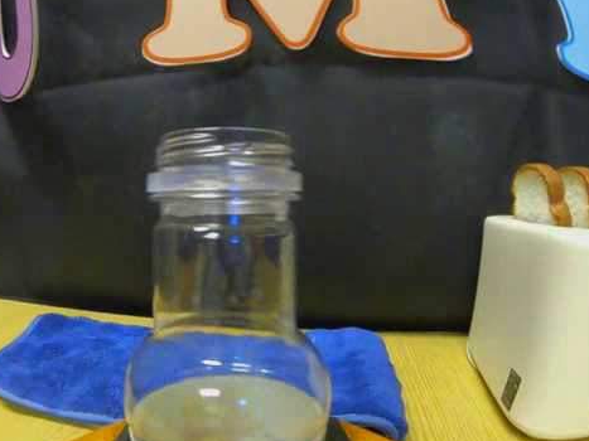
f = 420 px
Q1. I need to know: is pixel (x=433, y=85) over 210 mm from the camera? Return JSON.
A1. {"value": true}

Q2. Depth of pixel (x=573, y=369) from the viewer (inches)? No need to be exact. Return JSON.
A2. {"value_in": 8}

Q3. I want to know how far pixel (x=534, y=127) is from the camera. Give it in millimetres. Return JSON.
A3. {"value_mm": 389}

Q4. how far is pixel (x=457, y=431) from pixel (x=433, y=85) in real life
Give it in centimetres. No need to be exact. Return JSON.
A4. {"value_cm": 37}

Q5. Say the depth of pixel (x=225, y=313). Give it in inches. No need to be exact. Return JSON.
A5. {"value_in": 4}

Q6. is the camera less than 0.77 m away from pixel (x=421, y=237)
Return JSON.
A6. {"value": true}

